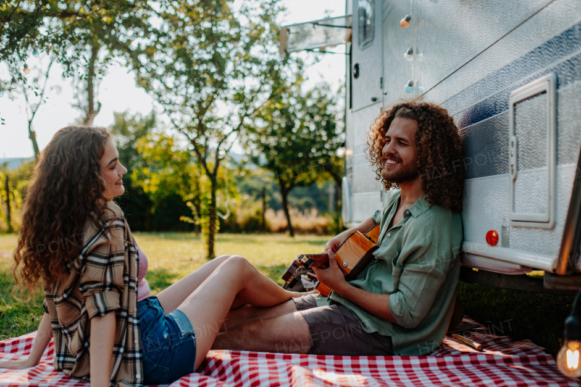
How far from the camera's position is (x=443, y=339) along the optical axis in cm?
287

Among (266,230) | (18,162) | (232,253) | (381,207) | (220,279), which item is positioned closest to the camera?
(220,279)

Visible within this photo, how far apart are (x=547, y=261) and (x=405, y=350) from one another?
105 cm

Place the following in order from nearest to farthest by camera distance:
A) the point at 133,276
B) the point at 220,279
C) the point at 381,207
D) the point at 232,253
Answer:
1. the point at 133,276
2. the point at 220,279
3. the point at 381,207
4. the point at 232,253

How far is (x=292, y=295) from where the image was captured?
3.24m

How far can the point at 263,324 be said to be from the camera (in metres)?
2.80

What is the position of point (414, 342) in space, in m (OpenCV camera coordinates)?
(0.69, 0.83, 2.68)

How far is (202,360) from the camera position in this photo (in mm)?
2446

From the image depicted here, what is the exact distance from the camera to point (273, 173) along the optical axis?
73.0 ft

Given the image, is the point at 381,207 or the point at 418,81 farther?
the point at 381,207

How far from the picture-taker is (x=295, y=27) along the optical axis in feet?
19.1

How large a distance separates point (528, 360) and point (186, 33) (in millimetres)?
6959

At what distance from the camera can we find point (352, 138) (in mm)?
5359

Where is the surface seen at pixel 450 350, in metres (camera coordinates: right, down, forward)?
(0.91, 0.90, 2.75)

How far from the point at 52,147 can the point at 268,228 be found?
17352 millimetres

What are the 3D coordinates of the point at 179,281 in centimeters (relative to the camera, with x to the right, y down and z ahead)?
(-67, 53, 289)

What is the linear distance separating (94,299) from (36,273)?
14.0 inches

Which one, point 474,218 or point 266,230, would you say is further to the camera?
point 266,230

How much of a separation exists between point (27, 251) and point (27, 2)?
3.59m

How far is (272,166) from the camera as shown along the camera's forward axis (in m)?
21.8

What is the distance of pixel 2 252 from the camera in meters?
9.29

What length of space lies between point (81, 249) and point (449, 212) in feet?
6.36

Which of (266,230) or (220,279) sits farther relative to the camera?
(266,230)
